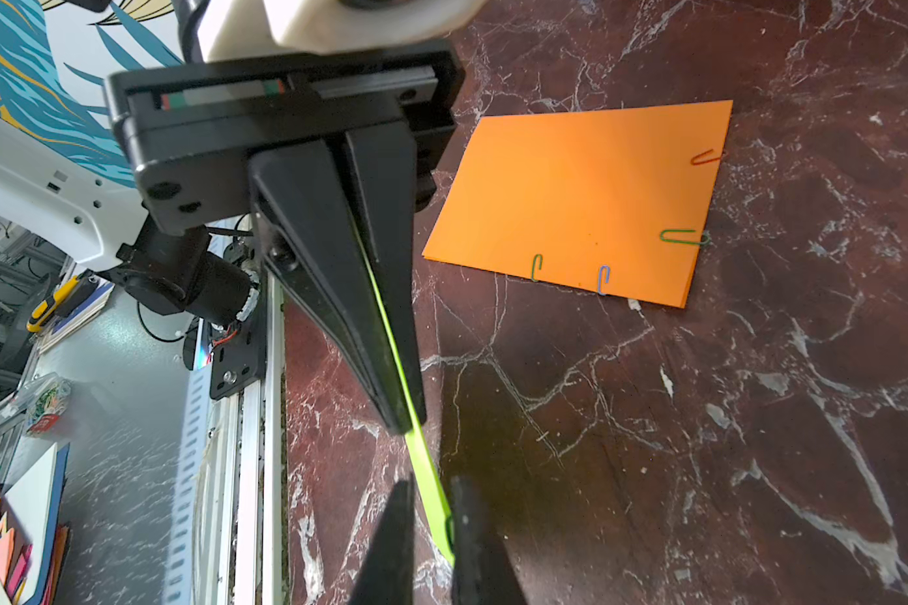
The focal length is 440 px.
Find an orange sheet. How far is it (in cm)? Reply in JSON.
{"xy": [573, 187], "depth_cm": 34.5}
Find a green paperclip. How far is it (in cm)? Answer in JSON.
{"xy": [703, 242], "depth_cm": 27.5}
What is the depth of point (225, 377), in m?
0.45
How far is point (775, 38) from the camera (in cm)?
31.3
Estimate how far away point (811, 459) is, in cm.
20.9
